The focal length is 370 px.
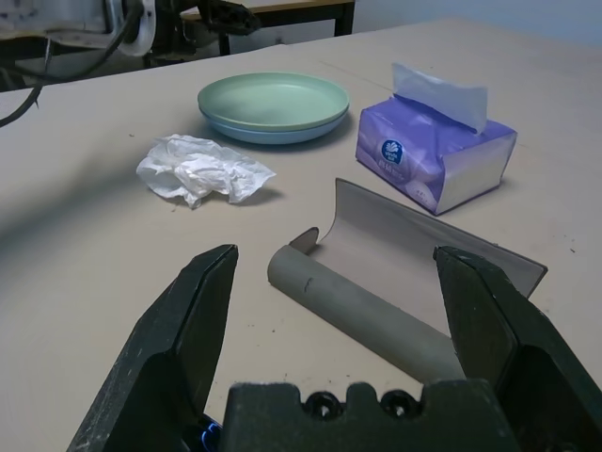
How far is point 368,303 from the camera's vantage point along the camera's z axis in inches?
8.82

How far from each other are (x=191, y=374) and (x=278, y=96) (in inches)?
19.00

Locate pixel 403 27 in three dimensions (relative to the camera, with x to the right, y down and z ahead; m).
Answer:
(0.276, -0.514, 0.963)

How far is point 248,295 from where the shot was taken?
25.8 cm

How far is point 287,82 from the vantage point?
535 millimetres

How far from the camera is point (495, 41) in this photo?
87.1 centimetres

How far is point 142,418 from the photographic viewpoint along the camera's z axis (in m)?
0.069

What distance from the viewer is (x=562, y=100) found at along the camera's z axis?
58.0 centimetres

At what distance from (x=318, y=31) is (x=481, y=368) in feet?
6.520

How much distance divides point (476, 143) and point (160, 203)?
284 mm

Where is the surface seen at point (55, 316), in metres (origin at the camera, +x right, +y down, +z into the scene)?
(-0.157, 0.060, 0.236)

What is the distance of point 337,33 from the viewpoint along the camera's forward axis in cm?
142.1

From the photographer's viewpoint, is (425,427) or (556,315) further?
(556,315)

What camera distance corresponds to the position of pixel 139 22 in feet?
0.947

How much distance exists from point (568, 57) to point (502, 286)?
933 mm

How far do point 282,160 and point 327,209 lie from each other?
0.096 metres

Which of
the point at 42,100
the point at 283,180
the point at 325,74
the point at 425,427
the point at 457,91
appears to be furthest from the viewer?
the point at 325,74

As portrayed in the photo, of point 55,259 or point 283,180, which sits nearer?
point 55,259

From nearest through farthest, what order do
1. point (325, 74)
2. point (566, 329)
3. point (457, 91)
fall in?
point (566, 329) < point (457, 91) < point (325, 74)

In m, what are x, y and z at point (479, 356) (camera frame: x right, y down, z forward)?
(0.044, 0.033, 0.090)

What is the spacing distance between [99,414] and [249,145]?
386mm

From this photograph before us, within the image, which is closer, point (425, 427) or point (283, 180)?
point (425, 427)

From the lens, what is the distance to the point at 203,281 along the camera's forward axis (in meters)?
0.098
